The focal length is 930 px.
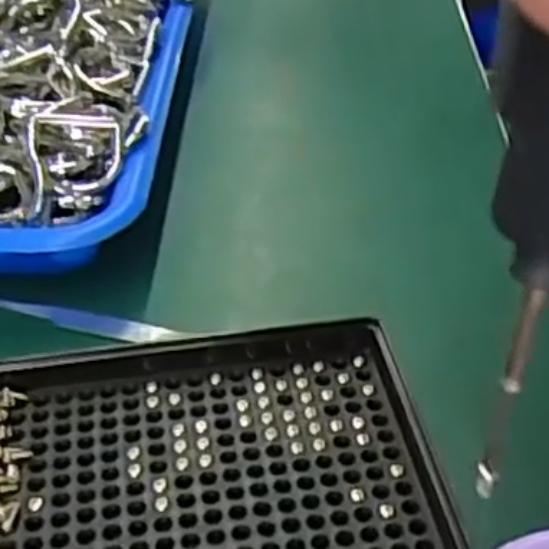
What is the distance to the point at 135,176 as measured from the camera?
32.9 centimetres

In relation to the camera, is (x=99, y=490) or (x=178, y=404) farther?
(x=178, y=404)

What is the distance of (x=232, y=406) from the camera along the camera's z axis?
0.838 ft

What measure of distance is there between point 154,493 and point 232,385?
0.041 m

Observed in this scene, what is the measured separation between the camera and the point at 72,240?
0.302 m

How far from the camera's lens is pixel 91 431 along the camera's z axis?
0.249m

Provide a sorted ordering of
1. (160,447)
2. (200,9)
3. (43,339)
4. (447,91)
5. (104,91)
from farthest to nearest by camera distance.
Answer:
(447,91) → (200,9) → (104,91) → (43,339) → (160,447)

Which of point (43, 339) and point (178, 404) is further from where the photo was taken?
point (43, 339)

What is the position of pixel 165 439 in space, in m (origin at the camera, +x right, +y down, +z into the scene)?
(-0.028, 0.043, 0.246)

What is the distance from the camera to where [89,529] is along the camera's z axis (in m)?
0.223

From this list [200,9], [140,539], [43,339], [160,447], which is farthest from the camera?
[200,9]

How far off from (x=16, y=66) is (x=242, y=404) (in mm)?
187

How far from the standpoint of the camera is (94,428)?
249 mm

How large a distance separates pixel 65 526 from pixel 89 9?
0.254m

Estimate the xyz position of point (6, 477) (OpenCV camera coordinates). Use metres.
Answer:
(-0.065, 0.050, 0.234)

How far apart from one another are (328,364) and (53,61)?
7.23 inches

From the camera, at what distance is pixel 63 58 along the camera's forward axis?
1.225ft

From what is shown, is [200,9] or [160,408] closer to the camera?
[160,408]

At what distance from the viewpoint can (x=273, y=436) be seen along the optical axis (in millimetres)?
246

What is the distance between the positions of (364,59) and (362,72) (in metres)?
0.012

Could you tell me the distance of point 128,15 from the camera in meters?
0.422

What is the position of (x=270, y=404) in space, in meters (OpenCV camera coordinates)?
(-0.001, 0.035, 0.256)

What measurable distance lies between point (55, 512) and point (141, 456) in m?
0.025
